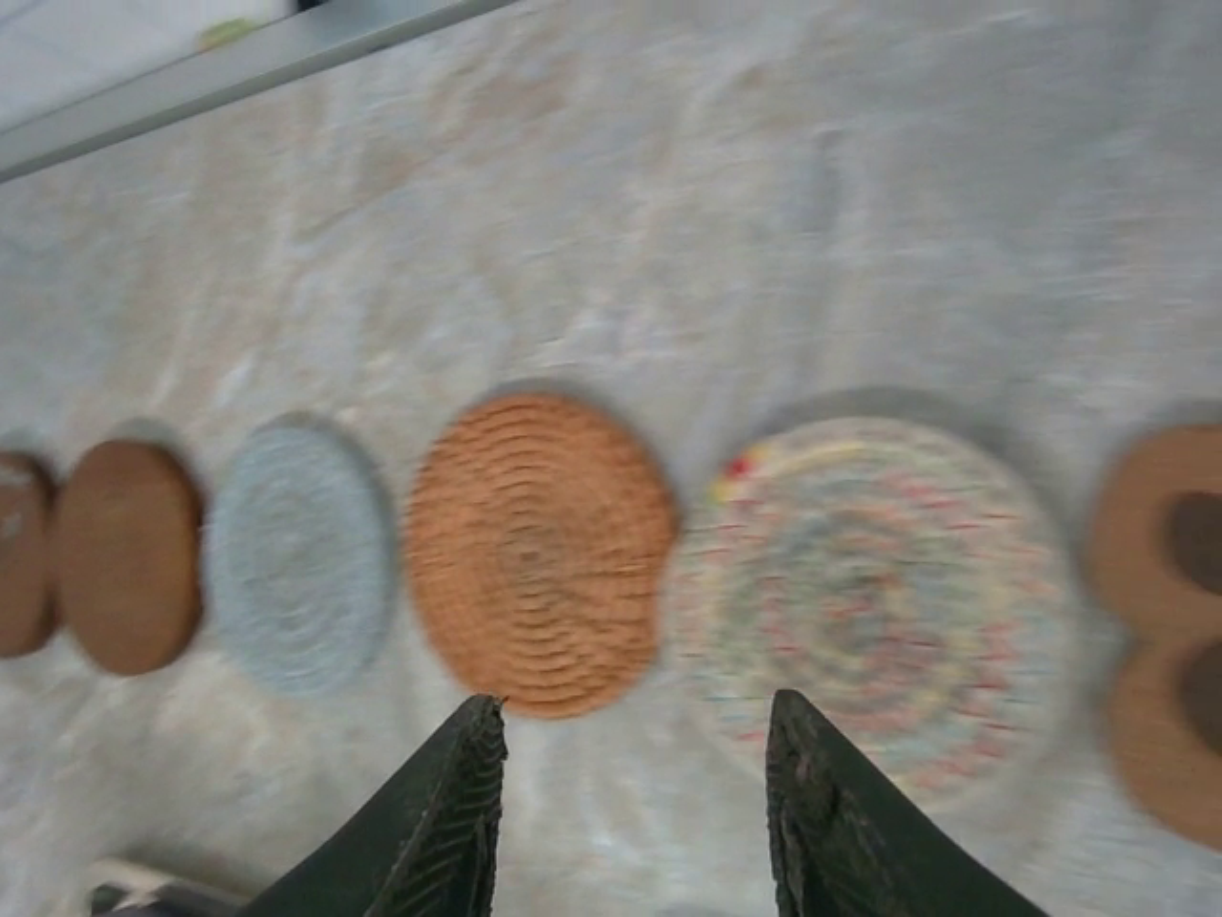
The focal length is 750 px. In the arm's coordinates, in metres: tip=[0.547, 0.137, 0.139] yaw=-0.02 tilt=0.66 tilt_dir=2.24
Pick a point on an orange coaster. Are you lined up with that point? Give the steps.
Orange coaster: at (539, 549)
Spot straight below the gripper: (831, 602)
Gap right in the image ~ -0.094 m
Gap up in the image ~ 0.012 m
Image right, in the arm's axes = (cos(yaw), sin(yaw)) = (cos(-0.02), sin(-0.02)) = (1.000, -0.020)
Image up, in the arm's axes = (-sin(yaw), cos(yaw)) = (0.020, 1.000)
Move = gap right * image right + gap up * image up = -0.094 * (1.000, -0.020) + 0.012 * (0.020, 1.000) = (-0.094, 0.014) m
Target = tip + move = (0.547, 0.137) + (-0.094, 0.014) = (0.453, 0.151) m
Length of the move = sqrt((-0.094)**2 + 0.014**2) = 0.095 m
Lined up (within 0.02 m)? 0.095 >= 0.02, so no
